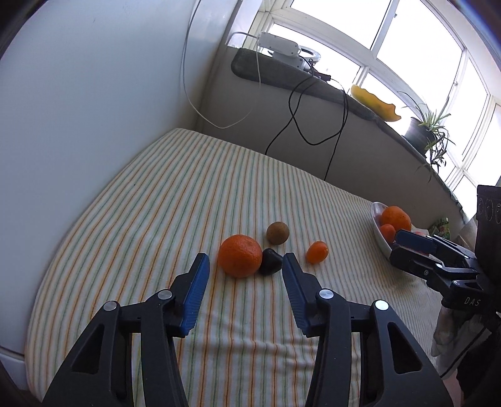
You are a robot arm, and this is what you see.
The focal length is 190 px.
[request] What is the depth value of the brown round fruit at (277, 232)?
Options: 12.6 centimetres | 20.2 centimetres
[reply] 20.2 centimetres
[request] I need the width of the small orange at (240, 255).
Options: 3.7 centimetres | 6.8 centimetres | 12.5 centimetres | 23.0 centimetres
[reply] 3.7 centimetres
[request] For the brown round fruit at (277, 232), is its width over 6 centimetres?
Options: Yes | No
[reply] No
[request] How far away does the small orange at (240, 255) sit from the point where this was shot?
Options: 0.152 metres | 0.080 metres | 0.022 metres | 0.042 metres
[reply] 0.152 metres
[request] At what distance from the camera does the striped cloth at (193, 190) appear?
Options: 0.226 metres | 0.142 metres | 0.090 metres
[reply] 0.226 metres
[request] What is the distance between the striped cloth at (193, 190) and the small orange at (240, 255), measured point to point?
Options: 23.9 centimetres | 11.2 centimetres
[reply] 11.2 centimetres
